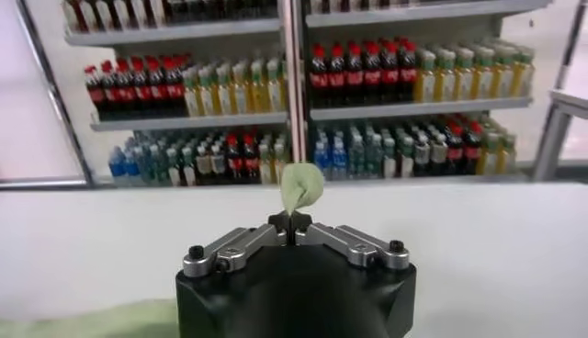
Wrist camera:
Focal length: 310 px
Is it the spot at (392,147) or the spot at (277,128) that's farther from the camera?
a) the spot at (392,147) b) the spot at (277,128)
Answer: b
Compare the depth of the spot at (291,23) and the spot at (198,72). Which is farther?
a) the spot at (198,72) b) the spot at (291,23)
Answer: a
In this picture, how far from the camera is the spot at (165,289)?
a) 21 cm b) 51 cm c) 32 cm
Answer: c
What depth would a depth sensor at the camera report for the spot at (347,103)?
a) 128 cm b) 71 cm
Answer: a
